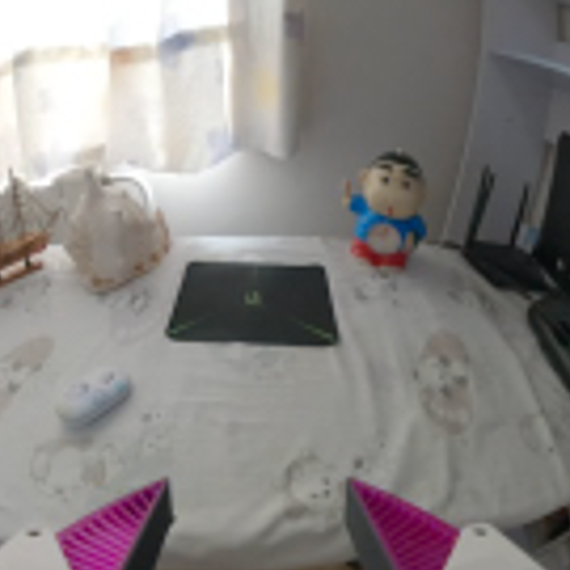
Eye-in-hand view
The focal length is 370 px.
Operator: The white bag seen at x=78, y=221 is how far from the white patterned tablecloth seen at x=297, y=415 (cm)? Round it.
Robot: 49 centimeters
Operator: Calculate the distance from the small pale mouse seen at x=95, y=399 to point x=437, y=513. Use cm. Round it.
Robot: 42 centimeters
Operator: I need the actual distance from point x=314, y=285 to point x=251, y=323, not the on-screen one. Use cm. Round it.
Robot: 15 centimeters
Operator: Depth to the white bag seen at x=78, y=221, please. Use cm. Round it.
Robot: 57 centimeters
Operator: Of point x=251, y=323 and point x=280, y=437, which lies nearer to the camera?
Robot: point x=280, y=437
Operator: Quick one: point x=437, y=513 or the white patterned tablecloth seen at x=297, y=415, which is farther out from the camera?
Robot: the white patterned tablecloth seen at x=297, y=415
